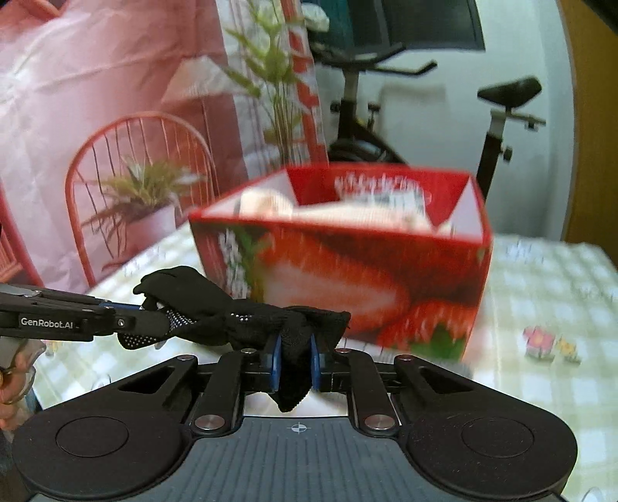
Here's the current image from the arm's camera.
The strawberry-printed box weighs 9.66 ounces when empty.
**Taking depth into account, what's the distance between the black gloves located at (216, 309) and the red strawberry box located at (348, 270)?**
11.4 cm

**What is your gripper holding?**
A black fabric item with light dots, like a glove

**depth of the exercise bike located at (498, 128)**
69.1 cm

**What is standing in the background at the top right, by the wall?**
An exercise bike

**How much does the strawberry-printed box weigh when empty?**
It weighs 9.66 ounces when empty.

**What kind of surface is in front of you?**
It is a table covered with a pale green and white checked cloth.

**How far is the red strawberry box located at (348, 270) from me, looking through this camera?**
24.2 cm

